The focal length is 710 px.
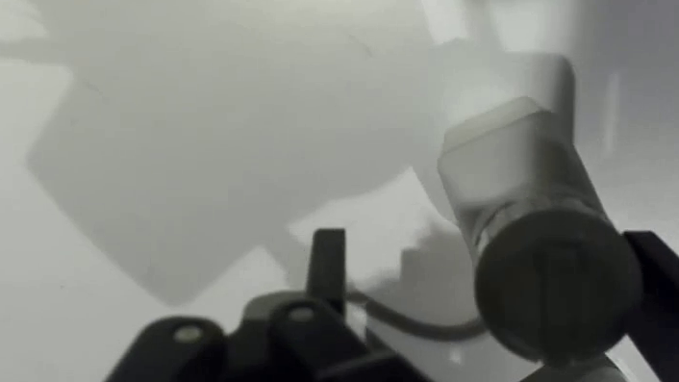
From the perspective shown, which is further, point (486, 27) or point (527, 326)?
point (486, 27)

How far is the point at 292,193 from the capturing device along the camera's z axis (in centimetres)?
25.9

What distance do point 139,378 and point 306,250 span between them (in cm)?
15.9

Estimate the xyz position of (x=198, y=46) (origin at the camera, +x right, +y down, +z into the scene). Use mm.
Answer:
(-51, -52, 255)

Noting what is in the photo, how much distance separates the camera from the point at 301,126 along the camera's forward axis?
0.254 metres

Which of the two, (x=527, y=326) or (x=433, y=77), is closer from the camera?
(x=527, y=326)

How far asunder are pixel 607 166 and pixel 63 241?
0.668 feet

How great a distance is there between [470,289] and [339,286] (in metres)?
0.130

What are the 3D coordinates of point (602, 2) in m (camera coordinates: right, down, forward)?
(0.087, -0.062, 0.230)

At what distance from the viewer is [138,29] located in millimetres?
257

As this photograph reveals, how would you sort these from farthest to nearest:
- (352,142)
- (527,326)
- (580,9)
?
(352,142) > (580,9) > (527,326)

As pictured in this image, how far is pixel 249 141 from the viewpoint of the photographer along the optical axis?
258 mm

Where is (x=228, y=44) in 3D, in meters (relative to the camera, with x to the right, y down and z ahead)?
(-0.040, -0.053, 0.253)

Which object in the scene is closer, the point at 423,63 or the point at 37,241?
the point at 423,63

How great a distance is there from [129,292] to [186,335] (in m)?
0.174

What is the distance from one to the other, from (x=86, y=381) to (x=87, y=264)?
49 mm

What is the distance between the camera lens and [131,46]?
0.259 m

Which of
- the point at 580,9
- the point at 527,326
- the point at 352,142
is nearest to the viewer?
the point at 527,326

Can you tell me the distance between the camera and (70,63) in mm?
264

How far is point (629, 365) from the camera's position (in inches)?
9.86

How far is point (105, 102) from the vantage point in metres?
0.264

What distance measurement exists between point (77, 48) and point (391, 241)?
0.447 ft

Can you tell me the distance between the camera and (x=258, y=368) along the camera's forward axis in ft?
0.380
